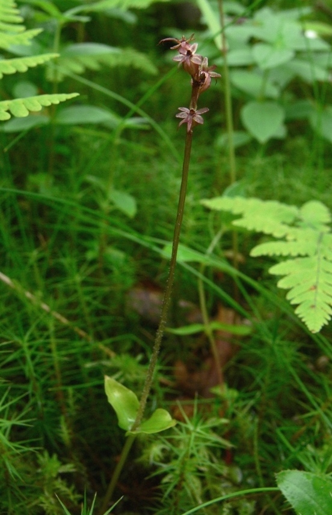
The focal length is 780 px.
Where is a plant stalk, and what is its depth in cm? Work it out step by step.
Pixel: (160, 327)
Edge pixels: (100, 513), (190, 132)
Apparent size = sqrt((190 - 100)^2 + (513 - 132)^2) = 391 px
Physical size ≈ 9.0 cm
Depth = focal length * physical size / apparent size = 780 * 9.0 / 391 = 18.0 cm
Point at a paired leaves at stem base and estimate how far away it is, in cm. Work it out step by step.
Pixel: (131, 410)
Edge pixels: (104, 388), (163, 430)
Apparent size = sqrt((163 - 104)^2 + (430 - 388)^2) = 72 px
Physical size ≈ 1.8 cm
Depth = focal length * physical size / apparent size = 780 * 1.8 / 72 = 19.5 cm
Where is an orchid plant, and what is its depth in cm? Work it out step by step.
Pixel: (112, 387)
Edge pixels: (104, 509), (191, 38)
Apparent size = sqrt((191 - 104)^2 + (509 - 38)^2) = 479 px
Physical size ≈ 11.1 cm
Depth = focal length * physical size / apparent size = 780 * 11.1 / 479 = 18.1 cm
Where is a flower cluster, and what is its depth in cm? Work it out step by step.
Pixel: (196, 78)
Edge pixels: (190, 35), (196, 123)
Apparent size = sqrt((196 - 190)^2 + (123 - 35)^2) = 88 px
Physical size ≈ 1.8 cm
Depth = focal length * physical size / apparent size = 780 * 1.8 / 88 = 16.0 cm
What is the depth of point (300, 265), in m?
0.214
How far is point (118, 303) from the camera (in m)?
0.259
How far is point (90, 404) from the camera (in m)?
0.223
